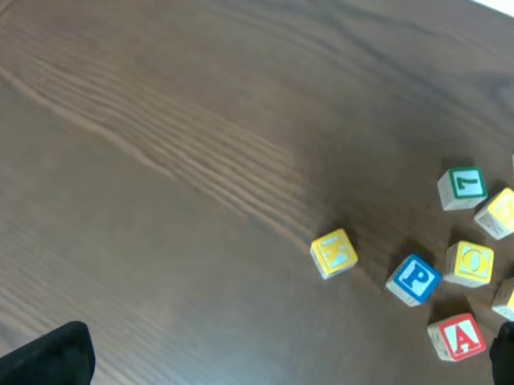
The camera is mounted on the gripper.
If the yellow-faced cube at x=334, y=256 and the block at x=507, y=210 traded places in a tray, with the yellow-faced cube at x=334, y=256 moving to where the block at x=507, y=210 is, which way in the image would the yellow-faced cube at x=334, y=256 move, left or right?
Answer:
right
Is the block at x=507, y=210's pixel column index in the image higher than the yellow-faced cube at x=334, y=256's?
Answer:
yes
